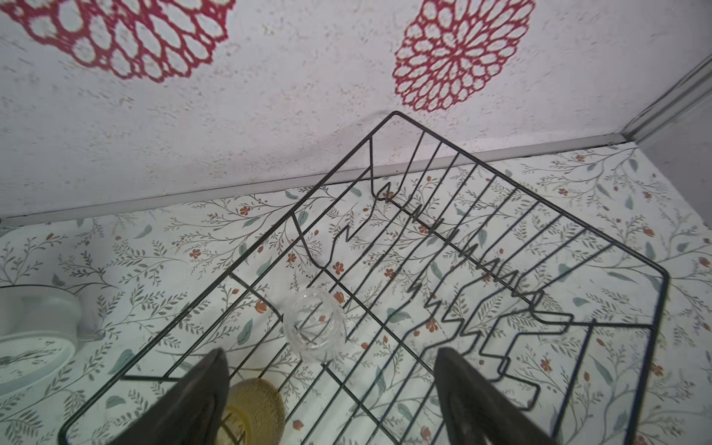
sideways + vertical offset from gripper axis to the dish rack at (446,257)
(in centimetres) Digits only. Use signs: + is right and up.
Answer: [15.4, -11.6]
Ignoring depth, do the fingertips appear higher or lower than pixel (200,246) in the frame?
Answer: lower
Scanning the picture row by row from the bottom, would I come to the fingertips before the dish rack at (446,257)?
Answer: yes
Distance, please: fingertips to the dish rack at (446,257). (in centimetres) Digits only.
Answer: 30.2
